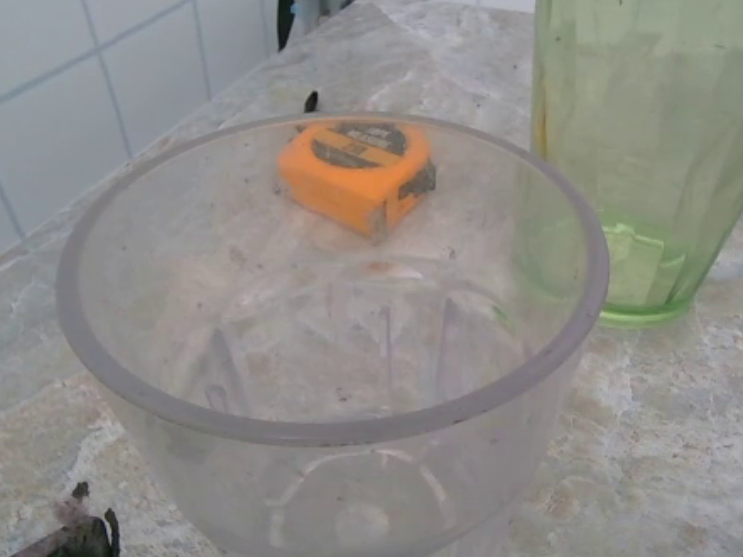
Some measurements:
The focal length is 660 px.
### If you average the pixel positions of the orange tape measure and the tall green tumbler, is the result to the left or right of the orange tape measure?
Right.

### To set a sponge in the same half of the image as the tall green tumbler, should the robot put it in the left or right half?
Right.

